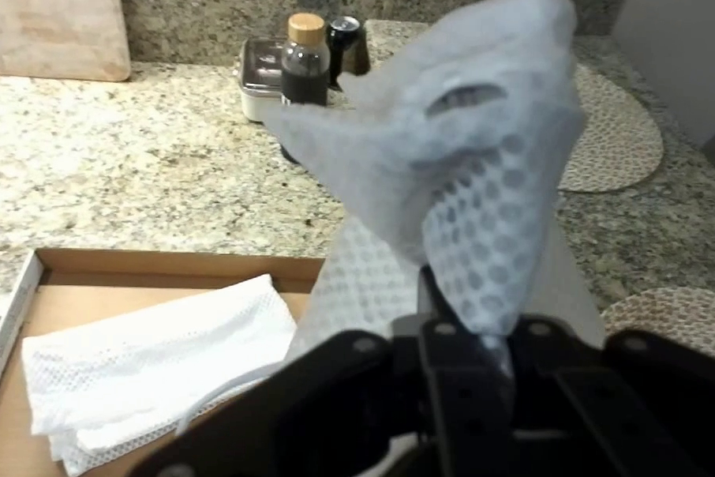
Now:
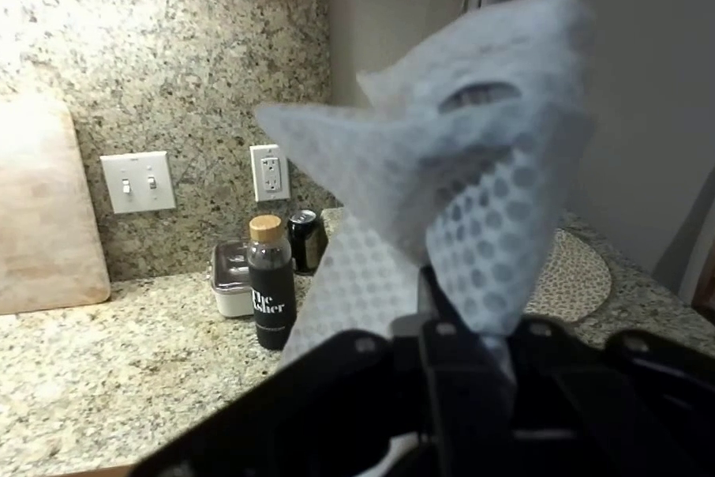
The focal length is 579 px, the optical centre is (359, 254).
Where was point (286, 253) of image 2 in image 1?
[324, 61]
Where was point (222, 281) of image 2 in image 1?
[250, 81]
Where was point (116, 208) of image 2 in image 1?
out of view
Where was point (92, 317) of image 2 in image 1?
[111, 96]
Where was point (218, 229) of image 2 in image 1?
[250, 21]
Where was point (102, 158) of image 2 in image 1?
out of view
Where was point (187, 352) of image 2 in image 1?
[207, 150]
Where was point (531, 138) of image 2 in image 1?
moved
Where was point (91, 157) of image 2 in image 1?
out of view
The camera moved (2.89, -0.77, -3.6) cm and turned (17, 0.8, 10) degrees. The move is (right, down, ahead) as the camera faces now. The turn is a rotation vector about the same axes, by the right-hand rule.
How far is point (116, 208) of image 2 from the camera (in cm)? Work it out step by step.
Match in image 1: out of view, so can't triangulate
Depth ~ 111.7 cm
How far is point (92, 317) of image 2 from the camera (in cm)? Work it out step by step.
Match in image 1: (111, 96)
Lens distortion: small
Without the rotation = (111, 96) rotated by (-17, -0.8, -10) degrees = (99, 315)
Parallax in x = 99 - 92 = 7 px, too small to triangulate
Depth ~ 109.4 cm
